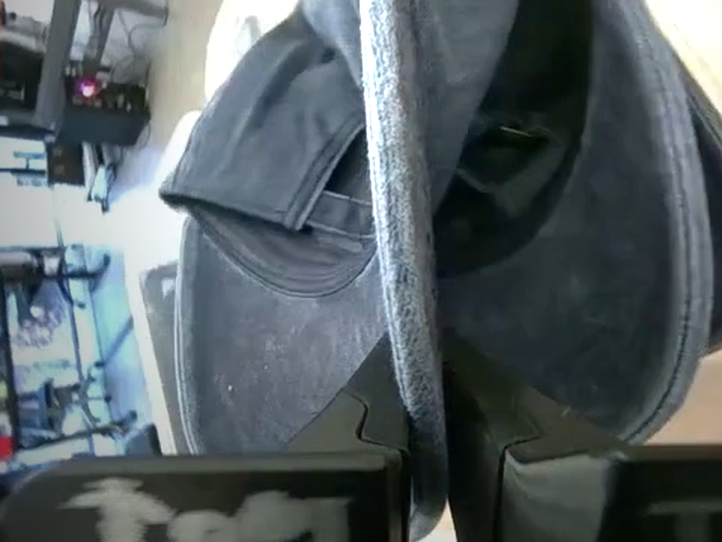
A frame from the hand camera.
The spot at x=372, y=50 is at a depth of 8.0 cm.
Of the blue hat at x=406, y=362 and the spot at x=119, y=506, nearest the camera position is the spot at x=119, y=506.
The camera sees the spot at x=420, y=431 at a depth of 7.3 cm.
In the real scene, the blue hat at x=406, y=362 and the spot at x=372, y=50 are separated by 5.1 cm, point to point.
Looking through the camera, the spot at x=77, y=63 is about 290.0 cm away.
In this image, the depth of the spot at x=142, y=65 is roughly 301.5 cm.
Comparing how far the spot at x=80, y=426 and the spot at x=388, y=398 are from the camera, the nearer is the spot at x=388, y=398.
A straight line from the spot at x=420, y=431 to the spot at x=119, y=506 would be 4.8 cm long.
